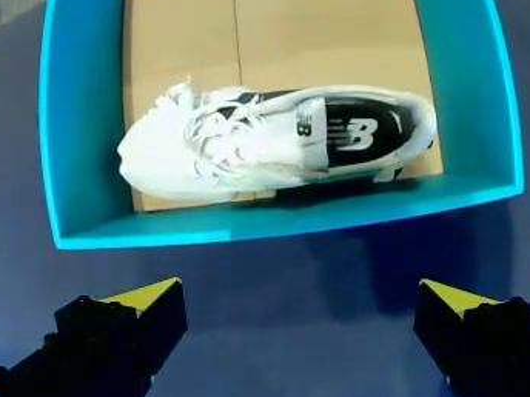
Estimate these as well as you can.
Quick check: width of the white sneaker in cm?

7.2 centimetres

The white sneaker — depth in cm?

25.1 centimetres

